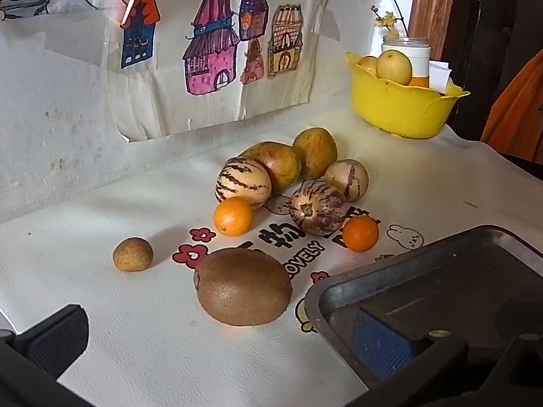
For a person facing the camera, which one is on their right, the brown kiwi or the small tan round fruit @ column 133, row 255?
the small tan round fruit

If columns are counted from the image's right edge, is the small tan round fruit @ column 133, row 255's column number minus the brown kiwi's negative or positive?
positive

